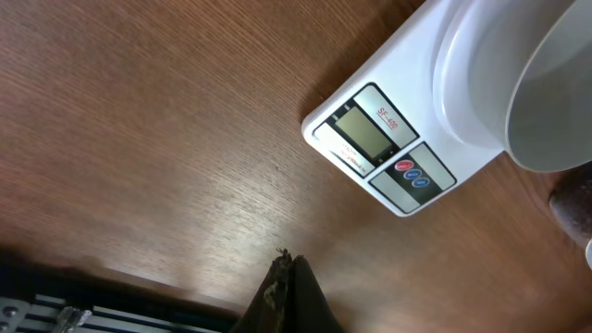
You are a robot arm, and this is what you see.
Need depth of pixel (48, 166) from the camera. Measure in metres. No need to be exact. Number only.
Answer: 0.20
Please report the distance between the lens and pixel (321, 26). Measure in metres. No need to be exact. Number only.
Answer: 0.19
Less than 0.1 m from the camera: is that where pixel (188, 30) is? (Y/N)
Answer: N
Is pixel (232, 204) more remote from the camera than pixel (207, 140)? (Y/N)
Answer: Y
